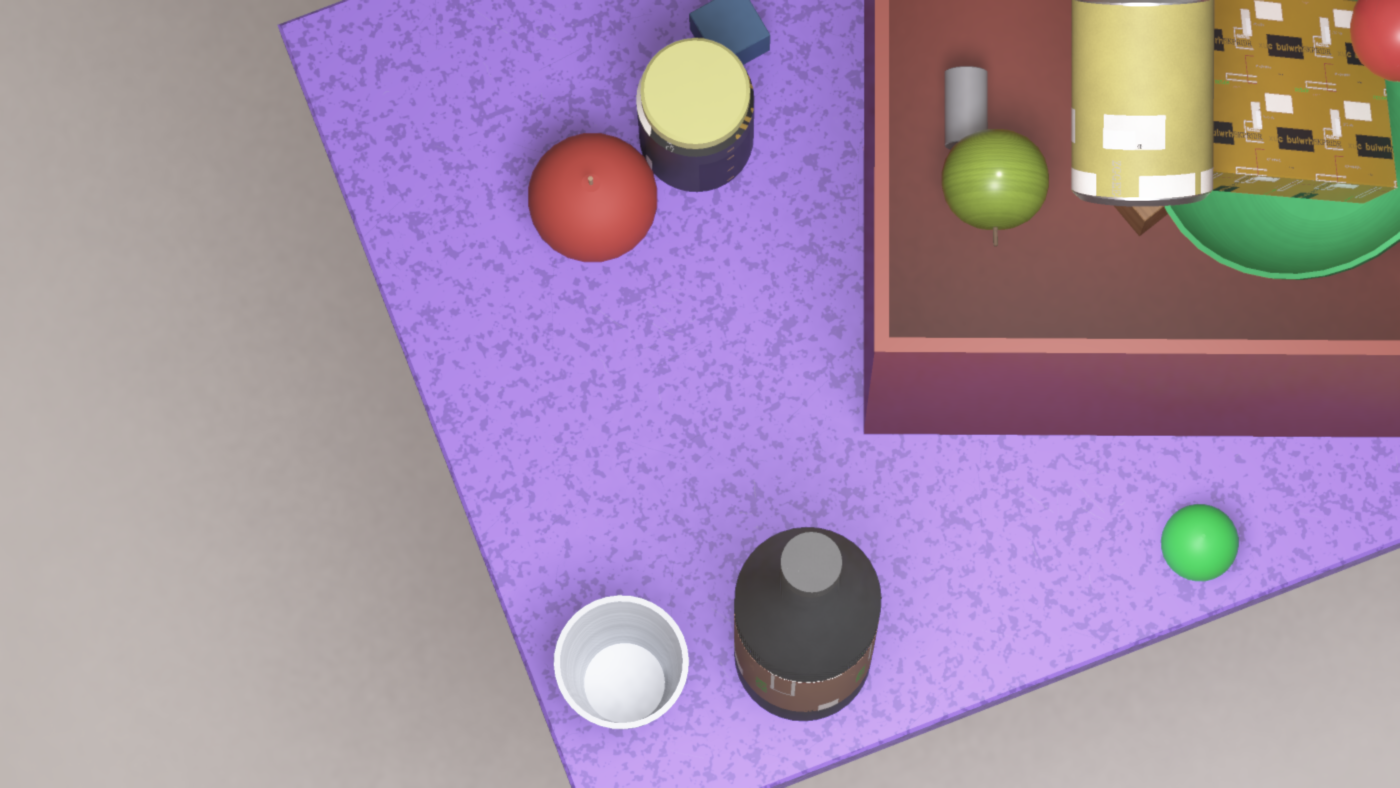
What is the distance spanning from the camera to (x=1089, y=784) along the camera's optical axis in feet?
10.985

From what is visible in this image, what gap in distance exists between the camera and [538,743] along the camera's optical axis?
3356 millimetres

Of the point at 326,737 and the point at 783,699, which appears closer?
the point at 783,699

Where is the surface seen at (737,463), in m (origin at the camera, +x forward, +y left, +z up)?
(2.723, -0.021, -0.039)

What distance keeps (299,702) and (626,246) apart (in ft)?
2.481

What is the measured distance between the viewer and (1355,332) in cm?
273.3

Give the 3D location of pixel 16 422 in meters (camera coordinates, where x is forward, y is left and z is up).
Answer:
(3.404, 0.475, -0.020)

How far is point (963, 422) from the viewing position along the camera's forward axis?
2691 millimetres

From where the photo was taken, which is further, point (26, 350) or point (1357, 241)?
point (26, 350)

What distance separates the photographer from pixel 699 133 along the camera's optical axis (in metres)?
2.652

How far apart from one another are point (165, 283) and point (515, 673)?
370 mm

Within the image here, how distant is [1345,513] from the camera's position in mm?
2715

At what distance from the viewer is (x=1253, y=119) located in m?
2.613

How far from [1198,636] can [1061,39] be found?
71.7cm

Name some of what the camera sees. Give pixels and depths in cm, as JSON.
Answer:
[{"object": "box", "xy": [1297, 104], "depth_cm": 263.0}, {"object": "cylinder", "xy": [964, 103], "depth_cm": 273.6}]

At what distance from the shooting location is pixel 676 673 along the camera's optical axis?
2.642 metres

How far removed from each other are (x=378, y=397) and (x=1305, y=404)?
0.946 metres
